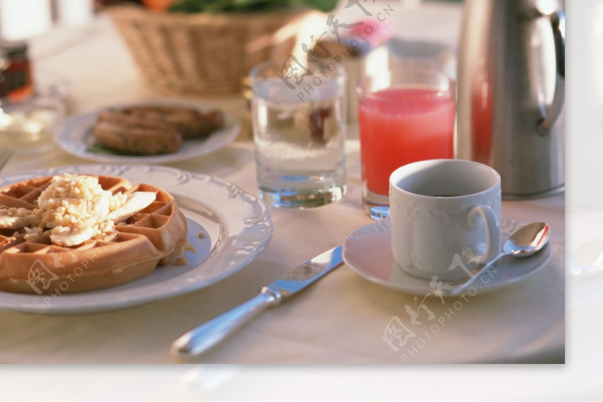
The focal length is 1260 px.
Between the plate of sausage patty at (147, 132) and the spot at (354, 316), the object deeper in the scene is the plate of sausage patty at (147, 132).
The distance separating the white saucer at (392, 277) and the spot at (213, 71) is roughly 53.8 cm.
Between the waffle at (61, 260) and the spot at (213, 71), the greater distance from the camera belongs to the spot at (213, 71).
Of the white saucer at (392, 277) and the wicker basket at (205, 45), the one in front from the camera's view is the white saucer.
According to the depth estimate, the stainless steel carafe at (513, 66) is 110.2 cm from the camera.
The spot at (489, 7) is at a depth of 110.8 cm.
